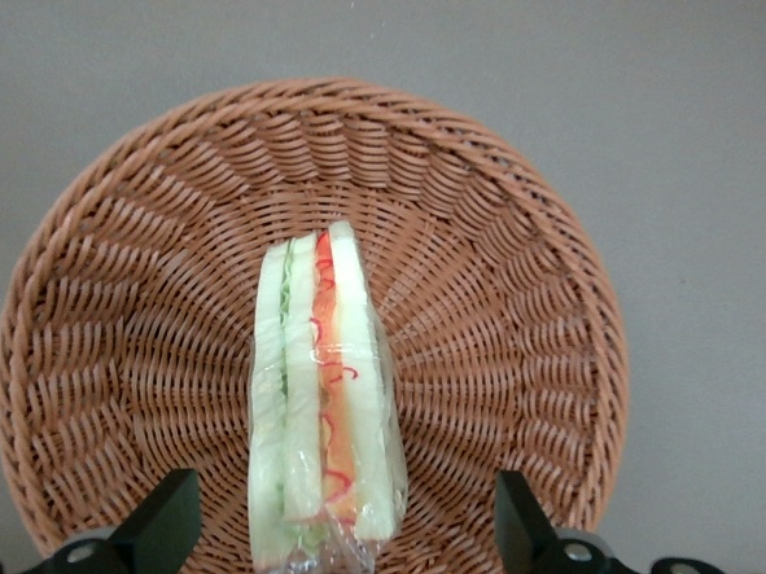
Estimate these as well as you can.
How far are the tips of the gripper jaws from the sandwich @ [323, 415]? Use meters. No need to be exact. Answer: I'd put it at 0.03 meters.
